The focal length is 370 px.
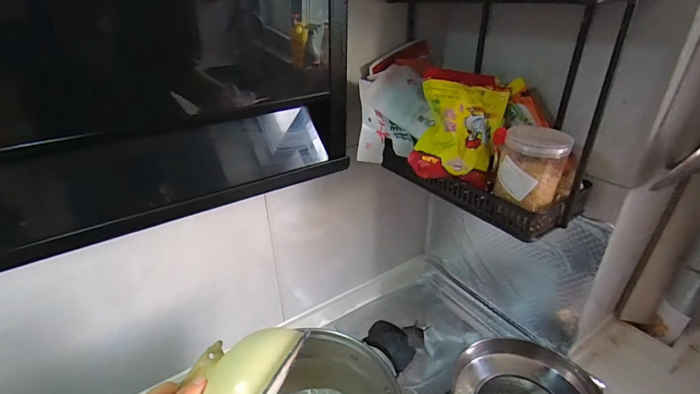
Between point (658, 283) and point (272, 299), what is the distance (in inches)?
33.39

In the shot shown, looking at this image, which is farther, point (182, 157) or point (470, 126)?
point (182, 157)

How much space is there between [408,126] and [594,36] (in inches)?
11.53

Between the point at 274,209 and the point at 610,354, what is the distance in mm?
764

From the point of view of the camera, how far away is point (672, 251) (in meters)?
0.76

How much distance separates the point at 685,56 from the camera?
46.1cm

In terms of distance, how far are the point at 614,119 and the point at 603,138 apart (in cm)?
3.0

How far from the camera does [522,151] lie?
51.2 cm

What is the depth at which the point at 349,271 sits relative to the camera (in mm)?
901

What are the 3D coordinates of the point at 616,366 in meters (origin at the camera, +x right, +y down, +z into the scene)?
(0.555, 0.352, 0.762)

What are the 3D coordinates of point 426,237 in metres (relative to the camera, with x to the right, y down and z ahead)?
(0.208, 0.111, 0.991)

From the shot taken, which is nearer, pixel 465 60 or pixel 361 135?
pixel 361 135

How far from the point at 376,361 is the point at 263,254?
317mm

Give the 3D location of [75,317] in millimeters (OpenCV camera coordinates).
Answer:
(-422, 185, 563)

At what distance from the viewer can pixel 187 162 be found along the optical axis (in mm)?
1070

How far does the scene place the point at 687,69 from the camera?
1.535 ft

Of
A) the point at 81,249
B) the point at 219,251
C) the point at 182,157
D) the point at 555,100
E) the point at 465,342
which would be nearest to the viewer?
the point at 81,249

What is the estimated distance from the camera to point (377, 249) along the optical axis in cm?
92.1

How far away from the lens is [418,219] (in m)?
0.98

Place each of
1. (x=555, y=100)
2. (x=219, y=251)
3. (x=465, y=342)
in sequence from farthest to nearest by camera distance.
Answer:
(x=465, y=342) → (x=219, y=251) → (x=555, y=100)

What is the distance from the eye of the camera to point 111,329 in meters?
0.60

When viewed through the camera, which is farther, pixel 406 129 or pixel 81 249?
pixel 406 129

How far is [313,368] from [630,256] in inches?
29.46
